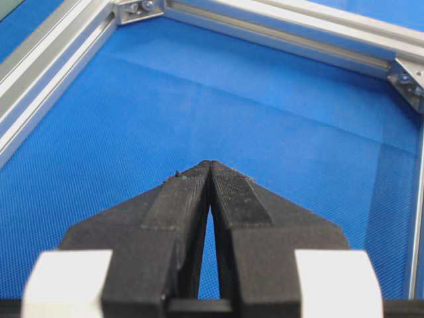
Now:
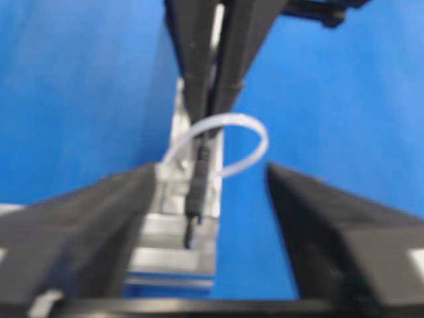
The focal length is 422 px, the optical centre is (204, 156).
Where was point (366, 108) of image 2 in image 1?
out of view
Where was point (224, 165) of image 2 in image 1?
out of view
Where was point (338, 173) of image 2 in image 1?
out of view
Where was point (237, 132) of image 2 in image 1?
out of view
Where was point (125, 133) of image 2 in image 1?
out of view
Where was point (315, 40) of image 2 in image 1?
out of view
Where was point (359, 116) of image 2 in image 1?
out of view
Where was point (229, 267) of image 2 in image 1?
out of view
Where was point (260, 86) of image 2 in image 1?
out of view
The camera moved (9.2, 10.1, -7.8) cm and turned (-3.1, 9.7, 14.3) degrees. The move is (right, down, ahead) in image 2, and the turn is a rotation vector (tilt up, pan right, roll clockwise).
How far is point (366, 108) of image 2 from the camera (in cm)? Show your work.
In image 1: out of view, so can't triangulate
Depth by eye ≈ 29.3 cm
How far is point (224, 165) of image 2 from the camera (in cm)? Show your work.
In image 1: out of view, so can't triangulate
Depth by eye ≈ 26.0 cm
